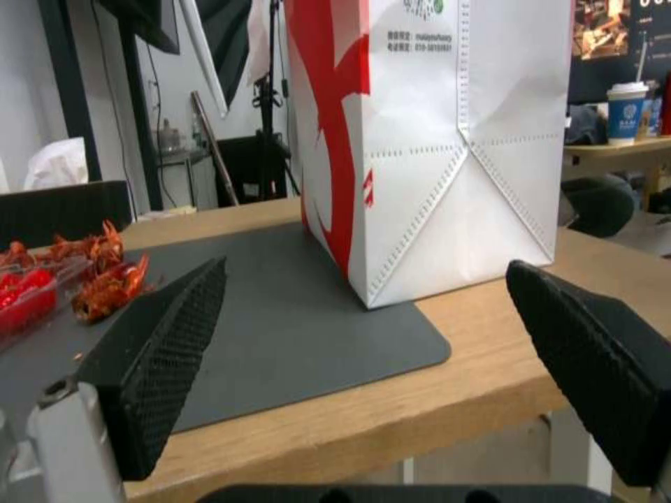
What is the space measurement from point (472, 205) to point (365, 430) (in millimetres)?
183

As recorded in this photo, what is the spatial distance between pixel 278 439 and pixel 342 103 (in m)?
0.192

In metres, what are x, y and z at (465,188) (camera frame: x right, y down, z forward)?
(0.107, -0.040, 0.284)

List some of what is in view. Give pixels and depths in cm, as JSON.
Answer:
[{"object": "bag", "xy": [434, 140], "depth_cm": 26.9}]

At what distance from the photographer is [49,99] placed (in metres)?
0.838

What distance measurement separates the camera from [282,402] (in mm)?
196

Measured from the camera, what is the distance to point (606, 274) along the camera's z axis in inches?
11.23

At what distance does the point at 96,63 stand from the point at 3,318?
3.055 feet

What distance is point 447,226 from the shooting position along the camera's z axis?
0.934 ft

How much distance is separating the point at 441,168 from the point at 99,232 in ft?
2.188

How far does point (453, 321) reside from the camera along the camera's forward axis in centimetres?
25.4

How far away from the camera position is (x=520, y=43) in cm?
27.5

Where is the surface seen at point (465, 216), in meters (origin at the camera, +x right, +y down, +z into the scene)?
(0.109, -0.023, 0.289)

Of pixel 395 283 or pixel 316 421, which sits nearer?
pixel 316 421

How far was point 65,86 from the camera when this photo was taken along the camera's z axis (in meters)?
0.792

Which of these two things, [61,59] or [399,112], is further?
[61,59]

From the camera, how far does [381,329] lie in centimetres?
25.3

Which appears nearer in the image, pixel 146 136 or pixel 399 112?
pixel 399 112
